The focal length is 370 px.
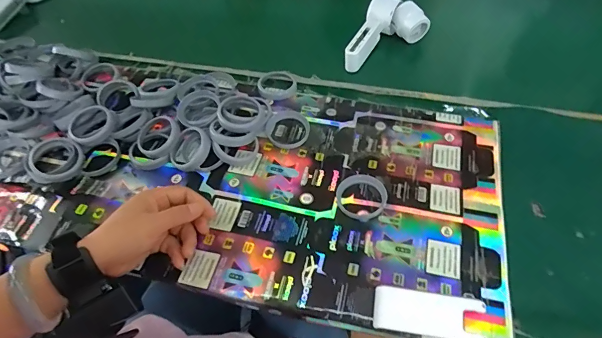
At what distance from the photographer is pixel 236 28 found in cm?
135.7

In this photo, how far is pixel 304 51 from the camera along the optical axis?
1481 millimetres

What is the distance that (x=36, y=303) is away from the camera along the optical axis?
354 mm

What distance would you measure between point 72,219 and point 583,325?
57.0 cm

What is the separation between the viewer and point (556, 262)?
391mm

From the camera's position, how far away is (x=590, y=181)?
1.451 ft

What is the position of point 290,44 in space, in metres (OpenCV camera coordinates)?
(-0.040, -0.483, 1.446)

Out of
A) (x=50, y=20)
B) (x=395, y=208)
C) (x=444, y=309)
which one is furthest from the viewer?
(x=50, y=20)

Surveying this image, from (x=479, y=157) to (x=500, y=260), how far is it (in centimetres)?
14.4

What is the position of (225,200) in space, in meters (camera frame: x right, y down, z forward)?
(-0.093, 0.039, 0.460)

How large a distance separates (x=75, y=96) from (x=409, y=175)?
19.68 inches

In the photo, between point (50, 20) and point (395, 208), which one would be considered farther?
point (50, 20)

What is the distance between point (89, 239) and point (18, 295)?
0.244ft

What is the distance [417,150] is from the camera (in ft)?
1.621

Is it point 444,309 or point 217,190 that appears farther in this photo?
point 217,190

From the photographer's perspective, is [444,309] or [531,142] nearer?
[444,309]

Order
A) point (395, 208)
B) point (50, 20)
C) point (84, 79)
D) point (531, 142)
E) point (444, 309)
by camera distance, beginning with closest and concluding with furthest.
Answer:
point (444, 309) → point (395, 208) → point (531, 142) → point (84, 79) → point (50, 20)

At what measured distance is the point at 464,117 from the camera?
51.9 centimetres

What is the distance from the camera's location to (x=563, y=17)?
929mm

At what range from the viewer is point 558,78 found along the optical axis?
1003 mm

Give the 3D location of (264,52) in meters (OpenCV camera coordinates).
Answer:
(-0.143, -0.460, 1.474)

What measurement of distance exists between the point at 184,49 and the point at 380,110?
3.441 feet

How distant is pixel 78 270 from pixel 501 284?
414mm
